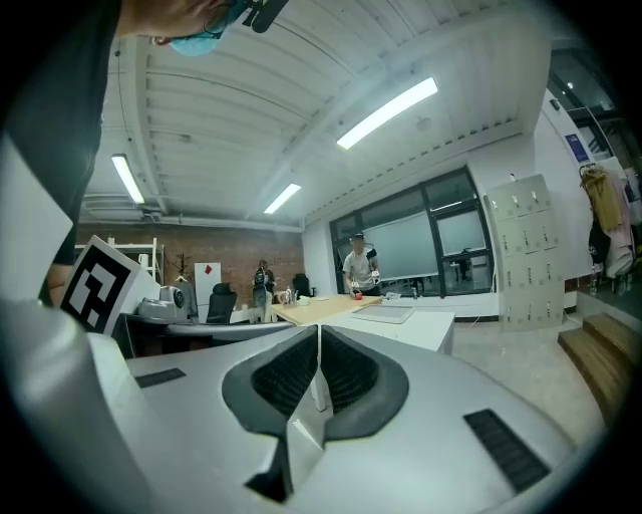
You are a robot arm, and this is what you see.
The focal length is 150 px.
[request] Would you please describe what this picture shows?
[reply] A fisheye view from a gripper shows a bright indoor workspace with tables, people in the background, large dark-framed windows and a white ceiling with strip lights.
[request] distance from camera to point [382, 160]?
[reply] 2.30 m
[request] How far from the camera would you say the table at pixel [413, 325] is?
[reply] 0.69 m
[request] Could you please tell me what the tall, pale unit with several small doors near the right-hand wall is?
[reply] A set of lockers
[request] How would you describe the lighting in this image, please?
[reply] Bright, from overhead strip lights
